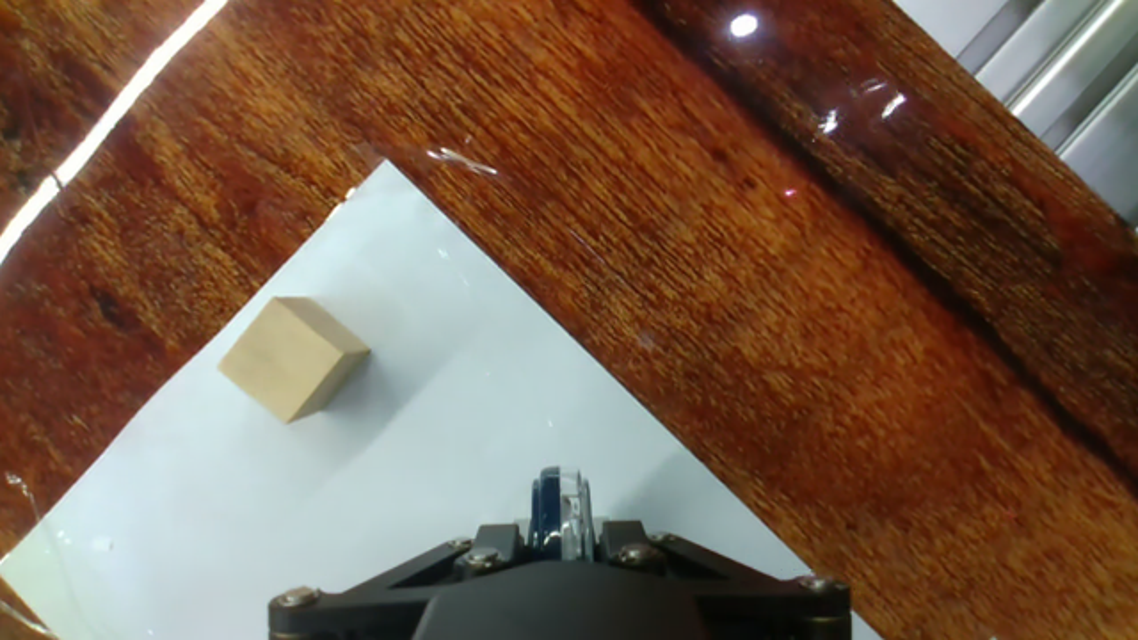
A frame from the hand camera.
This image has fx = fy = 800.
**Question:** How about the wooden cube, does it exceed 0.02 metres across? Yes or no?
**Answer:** Yes.

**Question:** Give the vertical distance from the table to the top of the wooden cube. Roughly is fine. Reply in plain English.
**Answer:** The top of the wooden cube is 0.03 metres above the table.

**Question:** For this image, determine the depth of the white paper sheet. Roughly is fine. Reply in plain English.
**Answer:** The white paper sheet has a depth from the camera of 0.29 metres.

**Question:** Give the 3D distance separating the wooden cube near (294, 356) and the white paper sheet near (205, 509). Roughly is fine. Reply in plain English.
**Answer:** A straight line from the wooden cube near (294, 356) to the white paper sheet near (205, 509) would be 0.08 metres long.

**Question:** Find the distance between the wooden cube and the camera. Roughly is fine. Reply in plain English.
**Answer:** In camera coordinates, the wooden cube has a depth of 0.26 metres.

